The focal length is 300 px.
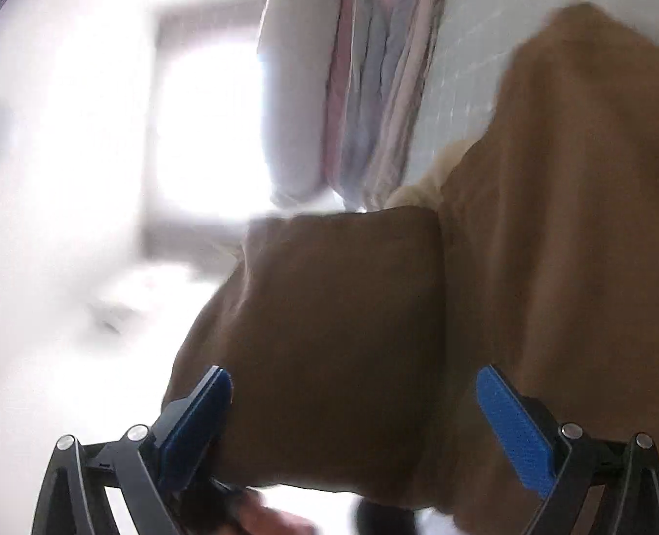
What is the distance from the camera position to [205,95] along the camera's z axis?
2.255m

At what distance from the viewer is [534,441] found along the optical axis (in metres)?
0.058

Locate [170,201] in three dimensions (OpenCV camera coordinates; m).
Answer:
(-1.552, -0.659, 2.575)

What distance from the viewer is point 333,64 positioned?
0.692m

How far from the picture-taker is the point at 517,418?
71 mm

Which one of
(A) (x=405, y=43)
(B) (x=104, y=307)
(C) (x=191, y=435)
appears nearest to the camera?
(C) (x=191, y=435)

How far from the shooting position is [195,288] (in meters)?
2.329

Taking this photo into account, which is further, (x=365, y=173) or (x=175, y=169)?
(x=175, y=169)

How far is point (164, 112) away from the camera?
7.497 feet

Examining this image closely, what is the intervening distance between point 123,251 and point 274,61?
250.5 centimetres

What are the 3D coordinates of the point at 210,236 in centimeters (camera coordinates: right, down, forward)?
(-113.3, -30.6, 268.0)

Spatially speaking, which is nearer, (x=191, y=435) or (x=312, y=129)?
(x=191, y=435)

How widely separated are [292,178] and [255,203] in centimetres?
174.2

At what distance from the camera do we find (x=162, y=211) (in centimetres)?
260.0

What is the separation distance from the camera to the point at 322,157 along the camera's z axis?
923 mm

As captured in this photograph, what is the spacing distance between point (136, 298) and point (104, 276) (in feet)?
2.676

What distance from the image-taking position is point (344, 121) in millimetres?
831

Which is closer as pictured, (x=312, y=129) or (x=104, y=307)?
(x=312, y=129)

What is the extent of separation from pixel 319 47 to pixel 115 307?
1862mm

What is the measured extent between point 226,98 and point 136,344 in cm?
211.5

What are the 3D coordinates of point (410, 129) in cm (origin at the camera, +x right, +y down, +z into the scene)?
(18.7, -33.6, 65.2)

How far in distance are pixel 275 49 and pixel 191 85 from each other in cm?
224.7

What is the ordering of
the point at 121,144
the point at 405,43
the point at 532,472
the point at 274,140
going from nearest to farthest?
1. the point at 532,472
2. the point at 405,43
3. the point at 274,140
4. the point at 121,144
